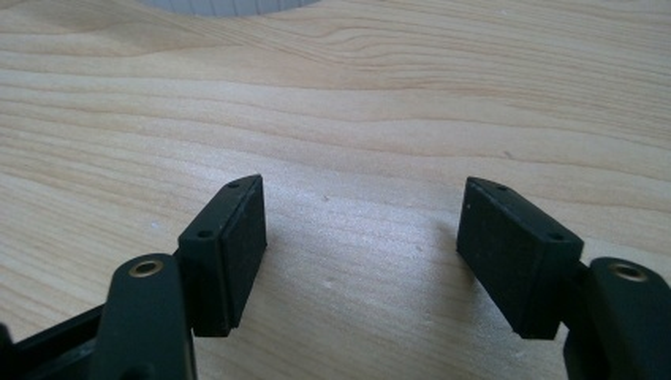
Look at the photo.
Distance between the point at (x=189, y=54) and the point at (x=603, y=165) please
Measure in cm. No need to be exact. Approximately 17 centimeters.
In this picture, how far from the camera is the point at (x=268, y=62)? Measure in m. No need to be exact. Approximately 0.14 meters.
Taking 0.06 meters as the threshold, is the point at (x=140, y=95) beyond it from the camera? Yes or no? Yes.
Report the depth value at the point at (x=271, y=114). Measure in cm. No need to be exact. Approximately 13 centimeters.
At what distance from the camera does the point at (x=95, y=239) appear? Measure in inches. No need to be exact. Approximately 4 inches.
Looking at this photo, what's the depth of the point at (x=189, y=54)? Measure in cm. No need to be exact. Approximately 15 centimeters.
